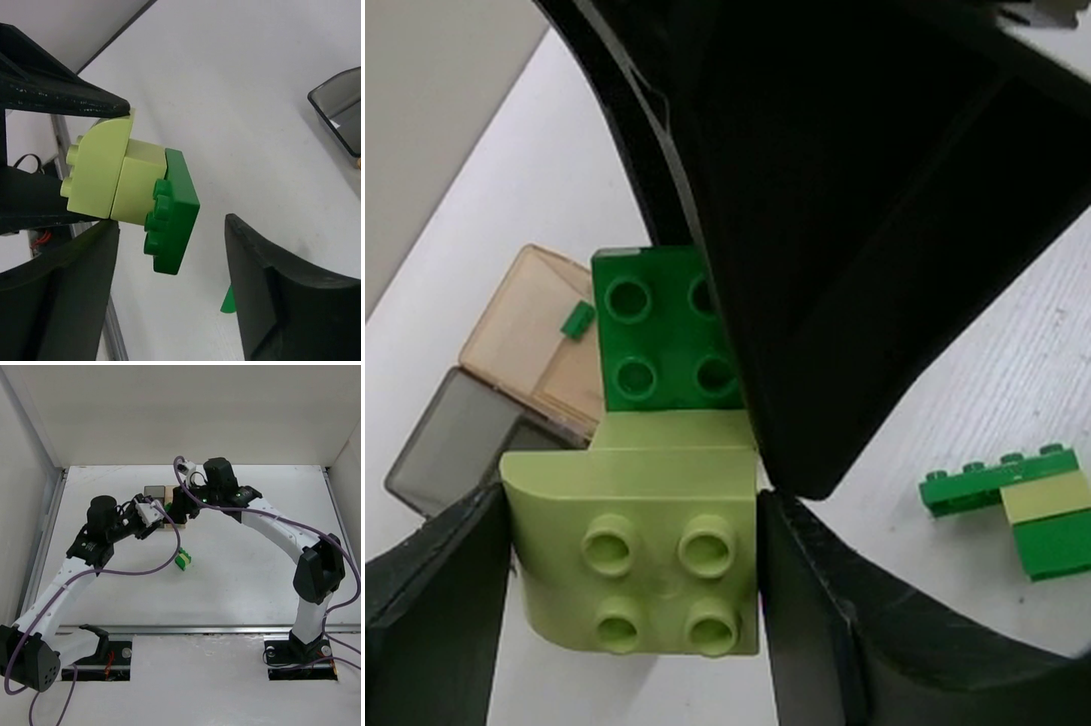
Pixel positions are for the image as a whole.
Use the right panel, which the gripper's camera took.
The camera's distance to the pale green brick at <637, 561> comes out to 12.9 centimetres.
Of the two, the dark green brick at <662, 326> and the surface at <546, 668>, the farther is the surface at <546, 668>.
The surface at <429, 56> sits 55.3 centimetres from the camera.
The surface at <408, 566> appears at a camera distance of 10.0 centimetres.
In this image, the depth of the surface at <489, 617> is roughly 13.1 centimetres.
